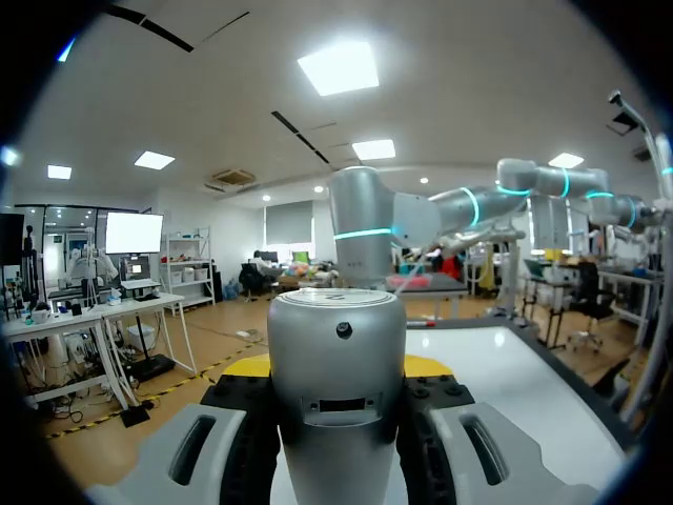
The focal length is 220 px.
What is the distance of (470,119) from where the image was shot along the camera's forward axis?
202.3 centimetres

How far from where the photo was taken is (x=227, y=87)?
1.418 metres

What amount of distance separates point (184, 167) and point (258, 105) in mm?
2110

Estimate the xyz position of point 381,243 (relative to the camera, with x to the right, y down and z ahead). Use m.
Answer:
(0.064, -0.027, 0.354)

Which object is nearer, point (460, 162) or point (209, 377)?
point (209, 377)

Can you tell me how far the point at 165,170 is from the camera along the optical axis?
277.4 centimetres

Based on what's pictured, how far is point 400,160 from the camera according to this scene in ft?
11.763

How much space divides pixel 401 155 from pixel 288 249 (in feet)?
11.645

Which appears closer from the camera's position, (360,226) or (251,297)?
(360,226)

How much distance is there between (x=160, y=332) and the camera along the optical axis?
7.549 ft

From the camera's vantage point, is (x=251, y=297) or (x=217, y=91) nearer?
(x=217, y=91)

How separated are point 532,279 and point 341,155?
3284 millimetres

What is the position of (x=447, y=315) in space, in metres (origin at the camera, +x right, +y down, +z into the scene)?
(1.485, 0.769, 2.818)

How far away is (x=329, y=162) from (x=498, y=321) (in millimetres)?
3677

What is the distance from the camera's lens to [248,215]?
5721mm

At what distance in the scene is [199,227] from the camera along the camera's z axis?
4.348 m

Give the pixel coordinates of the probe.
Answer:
(337, 331)

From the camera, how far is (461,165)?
3.453 metres
